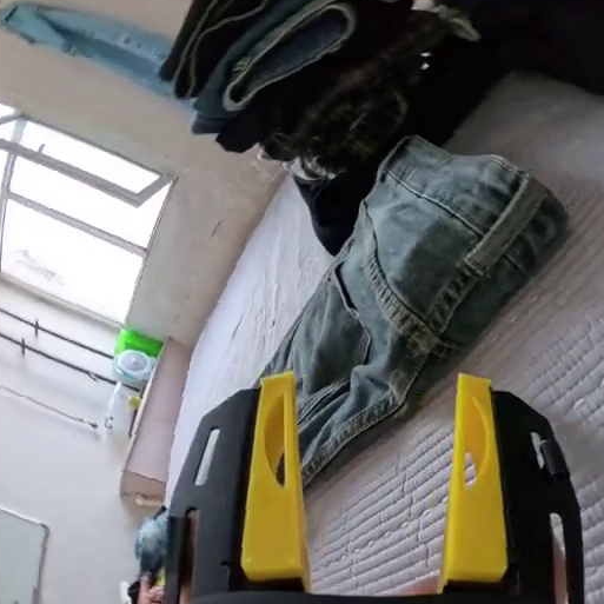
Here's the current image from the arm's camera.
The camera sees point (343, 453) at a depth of 27 centimeters.
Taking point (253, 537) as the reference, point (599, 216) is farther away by 8 centimeters.
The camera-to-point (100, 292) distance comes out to 267 centimeters.
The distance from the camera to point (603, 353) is 11 centimeters.
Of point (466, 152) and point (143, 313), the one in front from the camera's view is point (466, 152).
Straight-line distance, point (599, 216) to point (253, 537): 23 centimeters.
